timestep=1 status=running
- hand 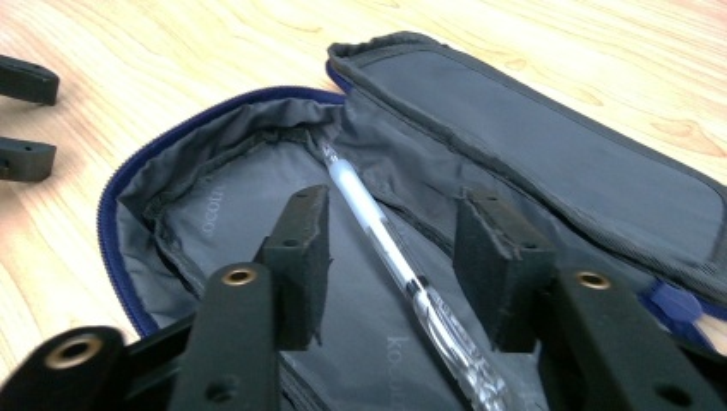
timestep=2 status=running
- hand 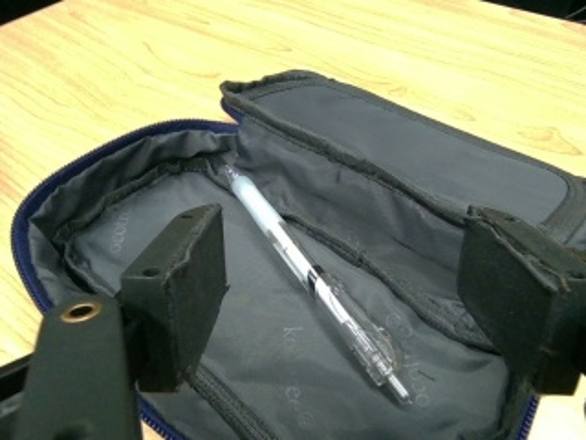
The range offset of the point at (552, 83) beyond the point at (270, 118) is 2.7 inches.
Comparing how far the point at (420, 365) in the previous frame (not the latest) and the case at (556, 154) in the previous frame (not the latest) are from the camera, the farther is the case at (556, 154) in the previous frame (not the latest).
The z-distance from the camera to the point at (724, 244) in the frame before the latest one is 5.2 inches.
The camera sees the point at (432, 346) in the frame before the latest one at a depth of 5.7 inches.
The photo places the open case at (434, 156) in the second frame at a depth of 8.0 inches.
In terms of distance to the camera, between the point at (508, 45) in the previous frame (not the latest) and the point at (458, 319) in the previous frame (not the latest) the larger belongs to the point at (508, 45) in the previous frame (not the latest).
